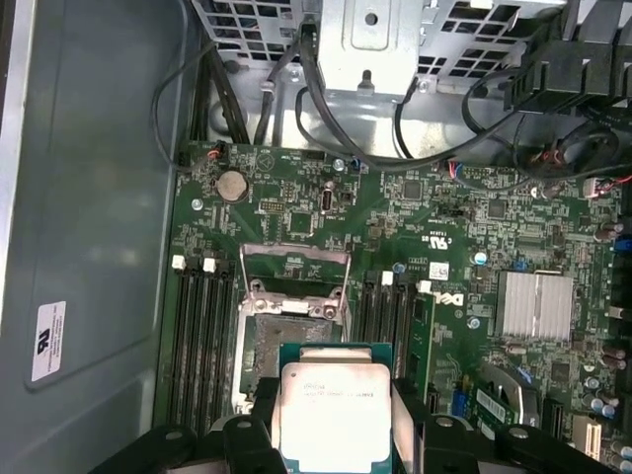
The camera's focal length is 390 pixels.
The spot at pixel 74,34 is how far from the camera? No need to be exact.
From the lens, the spot at pixel 74,34 is about 15 centimeters away.
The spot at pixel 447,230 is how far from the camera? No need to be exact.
From the lens, the spot at pixel 447,230 is about 27 centimeters away.
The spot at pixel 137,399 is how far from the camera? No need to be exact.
From the lens, the spot at pixel 137,399 is about 25 centimeters away.
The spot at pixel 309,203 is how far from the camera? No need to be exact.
From the lens, the spot at pixel 309,203 is about 27 centimeters away.
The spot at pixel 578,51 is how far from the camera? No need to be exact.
From the lens, the spot at pixel 578,51 is about 19 centimeters away.
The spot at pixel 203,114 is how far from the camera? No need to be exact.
From the lens, the spot at pixel 203,114 is about 29 centimeters away.
